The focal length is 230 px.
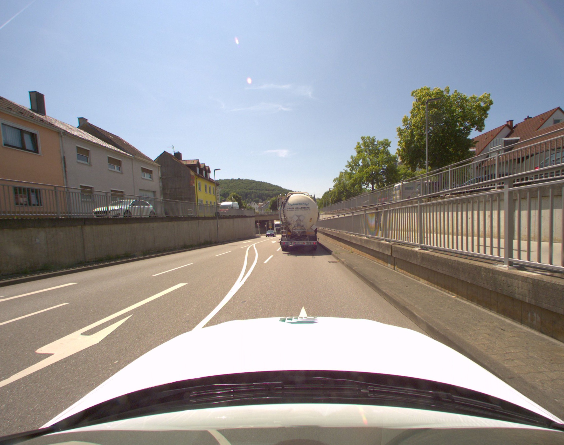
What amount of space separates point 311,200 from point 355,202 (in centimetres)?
1423

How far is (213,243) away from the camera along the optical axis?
25.5 meters

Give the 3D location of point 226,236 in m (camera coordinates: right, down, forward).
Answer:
(-7.17, 1.86, 31.06)

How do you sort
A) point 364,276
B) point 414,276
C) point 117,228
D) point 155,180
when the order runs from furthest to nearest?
1. point 155,180
2. point 117,228
3. point 364,276
4. point 414,276

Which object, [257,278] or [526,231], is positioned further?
[257,278]

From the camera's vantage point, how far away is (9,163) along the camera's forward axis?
14808 millimetres

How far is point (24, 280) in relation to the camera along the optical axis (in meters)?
7.72

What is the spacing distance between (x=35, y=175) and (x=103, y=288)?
605 inches

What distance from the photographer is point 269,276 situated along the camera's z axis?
766cm

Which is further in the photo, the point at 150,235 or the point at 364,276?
the point at 150,235

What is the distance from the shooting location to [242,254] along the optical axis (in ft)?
47.8

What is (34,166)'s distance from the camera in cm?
1615

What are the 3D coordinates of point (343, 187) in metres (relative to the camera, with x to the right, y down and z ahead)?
(12.11, -6.63, 44.74)

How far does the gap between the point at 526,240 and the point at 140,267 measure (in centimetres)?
1207

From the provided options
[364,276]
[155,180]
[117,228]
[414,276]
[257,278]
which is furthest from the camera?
[155,180]

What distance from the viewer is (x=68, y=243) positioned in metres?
10.4

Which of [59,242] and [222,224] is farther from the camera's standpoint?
[222,224]

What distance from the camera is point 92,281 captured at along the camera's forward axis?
765 centimetres

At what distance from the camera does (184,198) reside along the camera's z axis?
4156 cm

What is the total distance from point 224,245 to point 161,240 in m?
7.35

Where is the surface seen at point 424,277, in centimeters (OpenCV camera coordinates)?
(339, 128, 531)

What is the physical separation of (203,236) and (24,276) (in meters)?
15.9

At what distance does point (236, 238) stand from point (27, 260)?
90.2 feet
